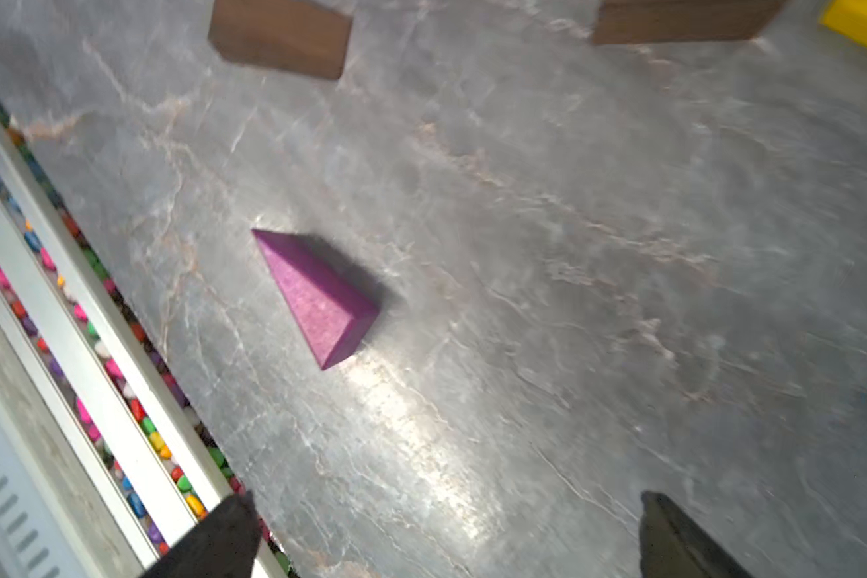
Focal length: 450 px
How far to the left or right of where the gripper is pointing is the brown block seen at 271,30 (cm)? left by 7.7 cm
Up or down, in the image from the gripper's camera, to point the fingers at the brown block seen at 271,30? up
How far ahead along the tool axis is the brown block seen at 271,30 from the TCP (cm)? 16.4 cm
